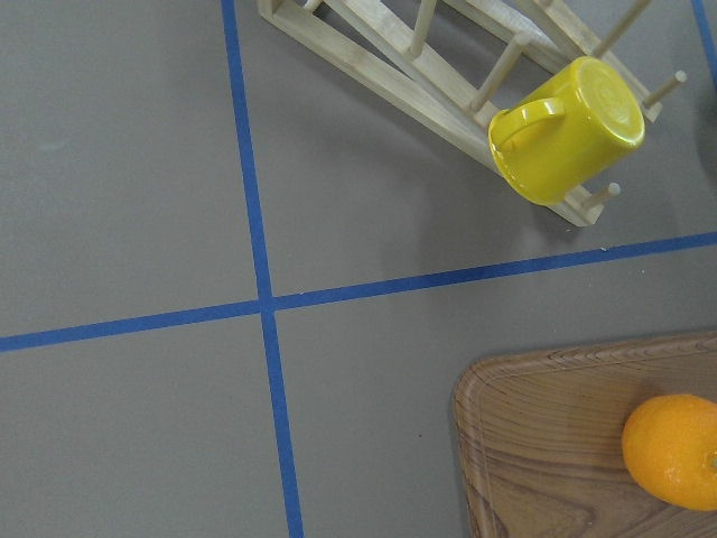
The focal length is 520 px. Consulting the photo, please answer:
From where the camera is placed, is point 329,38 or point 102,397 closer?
point 102,397

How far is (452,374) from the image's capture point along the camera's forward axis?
385mm

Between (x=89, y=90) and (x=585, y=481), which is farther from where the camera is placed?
(x=89, y=90)

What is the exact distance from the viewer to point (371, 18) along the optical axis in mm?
341

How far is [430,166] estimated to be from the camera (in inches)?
16.09

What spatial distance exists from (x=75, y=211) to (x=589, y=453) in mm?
412

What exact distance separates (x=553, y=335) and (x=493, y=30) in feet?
0.824

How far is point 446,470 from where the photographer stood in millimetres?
374

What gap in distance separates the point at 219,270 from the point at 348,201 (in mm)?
111

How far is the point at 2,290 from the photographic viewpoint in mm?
370

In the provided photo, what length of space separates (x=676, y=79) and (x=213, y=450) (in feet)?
1.390

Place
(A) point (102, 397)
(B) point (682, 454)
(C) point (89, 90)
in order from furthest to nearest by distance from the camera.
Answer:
(C) point (89, 90)
(A) point (102, 397)
(B) point (682, 454)

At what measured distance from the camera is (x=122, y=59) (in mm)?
403

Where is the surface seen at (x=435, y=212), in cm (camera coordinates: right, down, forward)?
(6.0, -4.6, 40.3)

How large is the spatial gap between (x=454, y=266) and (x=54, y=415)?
0.306 metres

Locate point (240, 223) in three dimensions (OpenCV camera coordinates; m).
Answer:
(-0.089, -0.036, 0.391)

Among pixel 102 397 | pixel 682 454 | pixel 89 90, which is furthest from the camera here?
pixel 89 90

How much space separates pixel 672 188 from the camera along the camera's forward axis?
423mm

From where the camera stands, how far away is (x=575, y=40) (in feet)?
1.275

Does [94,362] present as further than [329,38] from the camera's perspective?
No

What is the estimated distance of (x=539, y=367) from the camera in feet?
1.239

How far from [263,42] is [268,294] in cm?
20.2

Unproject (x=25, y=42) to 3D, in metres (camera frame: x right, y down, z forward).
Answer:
(-0.258, -0.177, 0.399)
